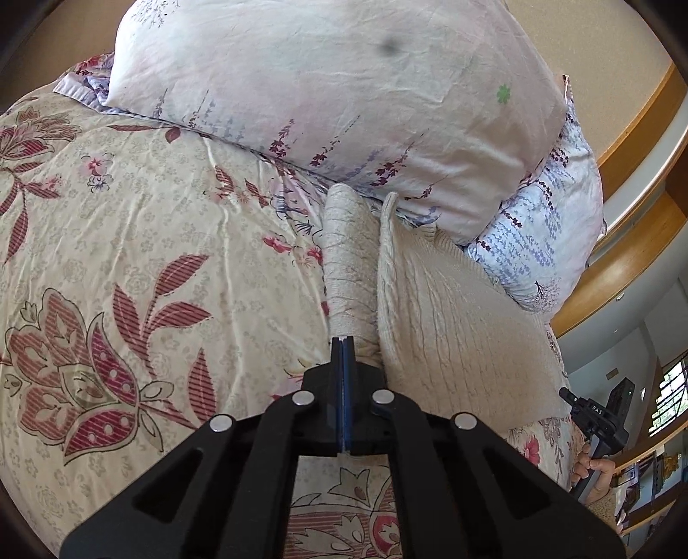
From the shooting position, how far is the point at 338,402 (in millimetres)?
82

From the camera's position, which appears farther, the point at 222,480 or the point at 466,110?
the point at 466,110

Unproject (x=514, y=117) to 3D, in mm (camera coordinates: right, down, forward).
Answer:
(189, -180, 203)

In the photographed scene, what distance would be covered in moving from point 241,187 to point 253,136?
0.055 m

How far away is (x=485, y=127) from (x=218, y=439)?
0.305m

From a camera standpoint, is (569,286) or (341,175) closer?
(341,175)

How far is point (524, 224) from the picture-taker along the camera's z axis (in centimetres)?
34.5

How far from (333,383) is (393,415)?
26 mm

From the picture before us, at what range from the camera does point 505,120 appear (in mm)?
204

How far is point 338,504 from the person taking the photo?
95 millimetres

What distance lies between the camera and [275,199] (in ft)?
0.630

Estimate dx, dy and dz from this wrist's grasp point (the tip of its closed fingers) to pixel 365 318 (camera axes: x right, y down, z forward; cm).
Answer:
(1.4, -1.3, 2.0)

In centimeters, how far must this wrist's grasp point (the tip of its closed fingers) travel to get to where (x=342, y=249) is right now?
7.0

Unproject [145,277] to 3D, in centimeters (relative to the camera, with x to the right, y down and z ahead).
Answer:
(-9.8, -0.2, 10.5)

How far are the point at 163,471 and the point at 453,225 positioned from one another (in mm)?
355

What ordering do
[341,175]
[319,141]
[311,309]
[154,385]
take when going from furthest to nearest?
[341,175] > [319,141] > [311,309] > [154,385]

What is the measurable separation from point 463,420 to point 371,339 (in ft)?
0.265

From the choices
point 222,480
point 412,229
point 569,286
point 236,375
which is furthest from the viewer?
point 569,286

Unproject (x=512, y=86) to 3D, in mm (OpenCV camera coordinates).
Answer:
(176, -202, 173)

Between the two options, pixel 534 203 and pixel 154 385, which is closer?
pixel 154 385

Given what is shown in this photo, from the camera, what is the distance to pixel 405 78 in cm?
15.8

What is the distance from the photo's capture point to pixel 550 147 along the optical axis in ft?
0.924

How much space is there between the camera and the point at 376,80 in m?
0.157

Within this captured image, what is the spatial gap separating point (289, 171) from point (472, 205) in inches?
8.74

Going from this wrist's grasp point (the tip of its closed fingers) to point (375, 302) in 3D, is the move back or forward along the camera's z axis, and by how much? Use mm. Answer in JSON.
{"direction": "forward", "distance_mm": 32}

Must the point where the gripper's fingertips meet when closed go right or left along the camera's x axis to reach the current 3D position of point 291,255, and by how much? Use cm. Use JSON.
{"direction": "left", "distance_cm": 3.3}

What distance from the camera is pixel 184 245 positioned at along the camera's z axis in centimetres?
12.8
